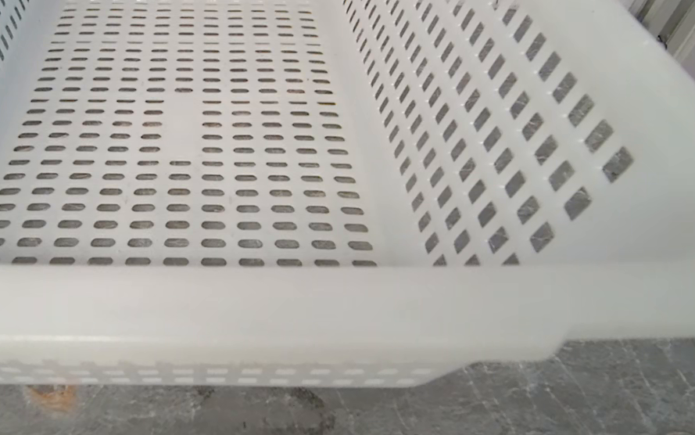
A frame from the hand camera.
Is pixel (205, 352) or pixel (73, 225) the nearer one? pixel (205, 352)
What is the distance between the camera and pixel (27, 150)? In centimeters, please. roughly 23.0 centimetres
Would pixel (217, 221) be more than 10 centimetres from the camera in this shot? yes
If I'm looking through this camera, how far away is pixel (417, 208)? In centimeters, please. roughly 23.3 centimetres
